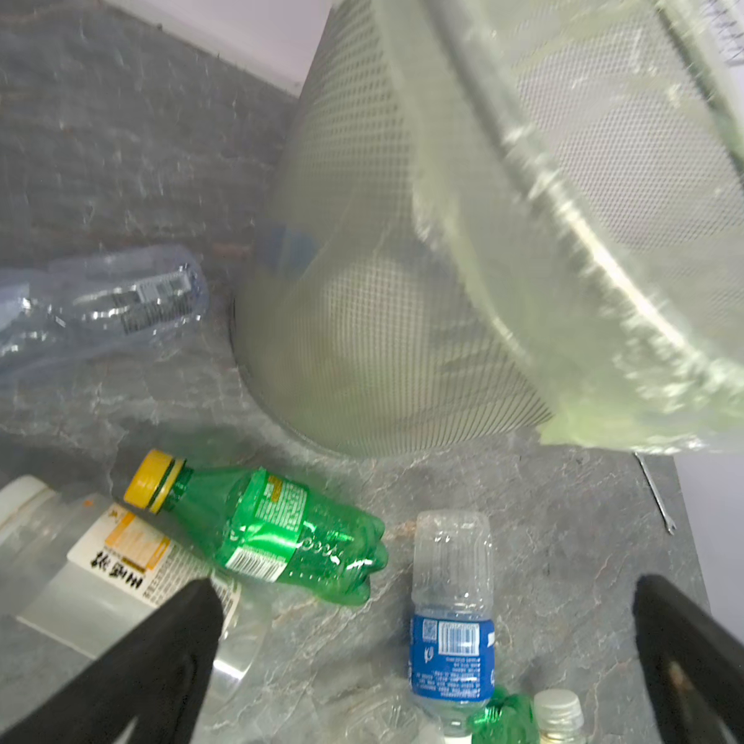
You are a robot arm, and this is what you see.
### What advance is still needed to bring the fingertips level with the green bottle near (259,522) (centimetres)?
12.1

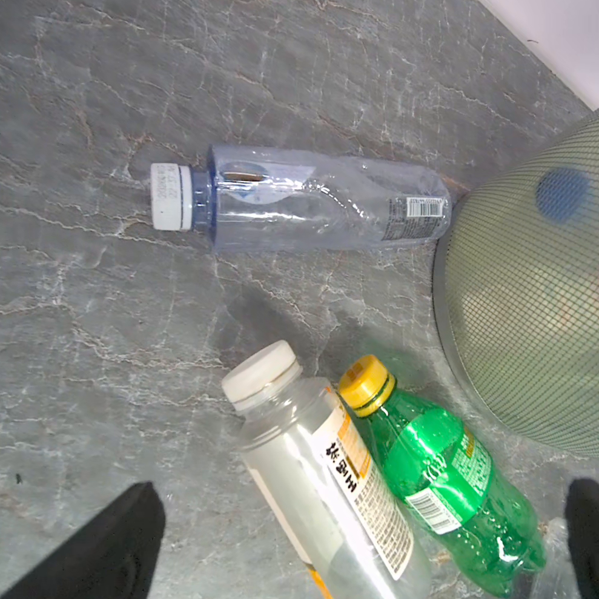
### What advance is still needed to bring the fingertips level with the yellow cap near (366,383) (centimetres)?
12.2

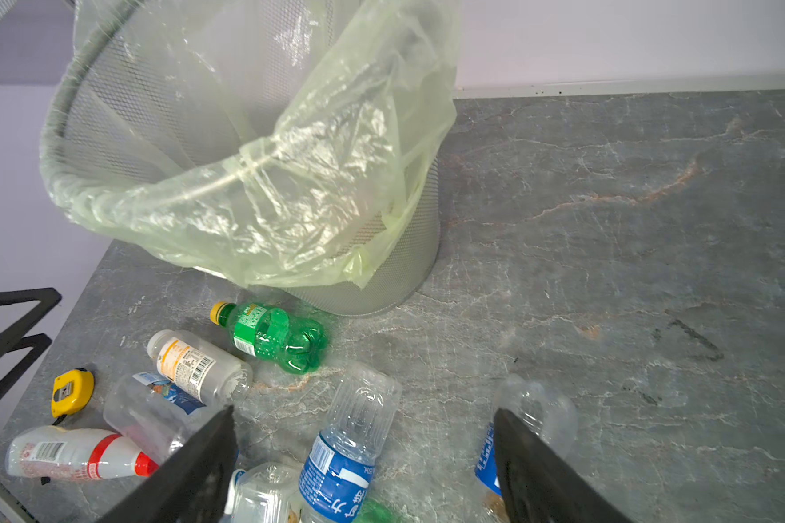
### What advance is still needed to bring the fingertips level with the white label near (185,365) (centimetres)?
21.0

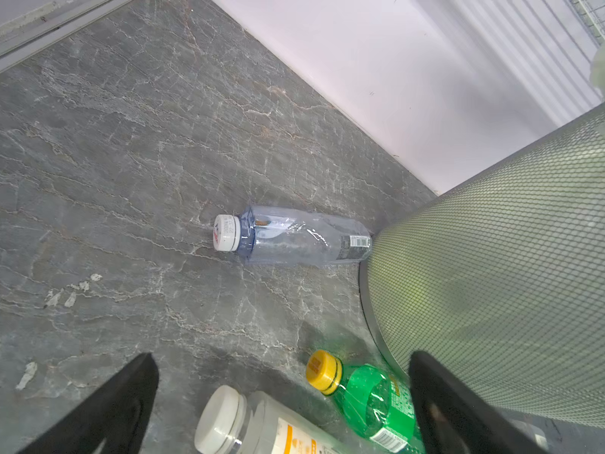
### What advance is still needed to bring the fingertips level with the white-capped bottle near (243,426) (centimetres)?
4.2

